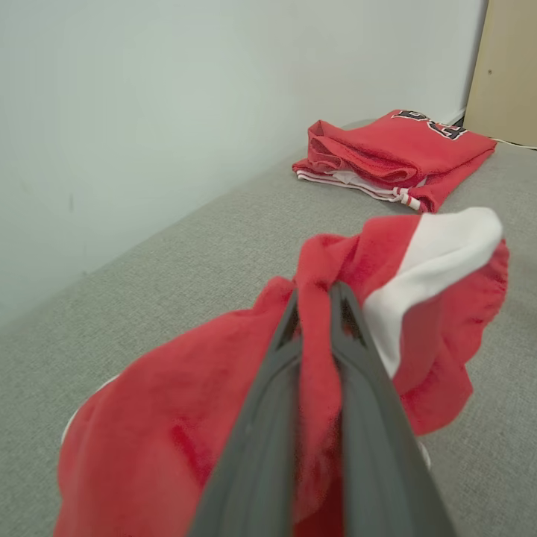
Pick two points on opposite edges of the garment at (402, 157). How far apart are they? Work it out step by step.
Physical span ≈ 18.8 cm
Edge pixels: (308, 132), (469, 175)
Span in pixels = √((469 - 308)² + (175 - 132)²) = 167 px
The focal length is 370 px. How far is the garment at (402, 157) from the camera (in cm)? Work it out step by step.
Depth = focal length × physical span / span in pixels = 370 × 18.8 / 167 = 41.7 cm
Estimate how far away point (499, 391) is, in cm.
20.9
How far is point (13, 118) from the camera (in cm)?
33.7
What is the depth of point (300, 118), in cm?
65.0
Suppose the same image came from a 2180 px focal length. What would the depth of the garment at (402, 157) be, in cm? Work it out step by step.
Depth = focal length × physical span / span in pixels = 2180 × 18.8 / 167 = 245.4 cm
